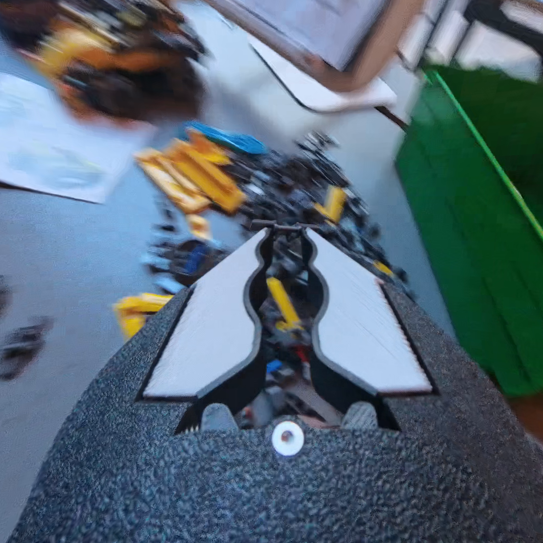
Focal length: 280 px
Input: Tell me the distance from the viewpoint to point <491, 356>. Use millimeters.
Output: That's 180mm.
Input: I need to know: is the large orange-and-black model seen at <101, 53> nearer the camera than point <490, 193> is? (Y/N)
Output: N
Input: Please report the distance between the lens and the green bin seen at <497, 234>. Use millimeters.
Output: I'd say 173mm.
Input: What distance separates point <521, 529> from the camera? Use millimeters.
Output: Approximately 41mm.
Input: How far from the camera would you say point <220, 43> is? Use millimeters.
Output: It's roughly 449mm from the lens.
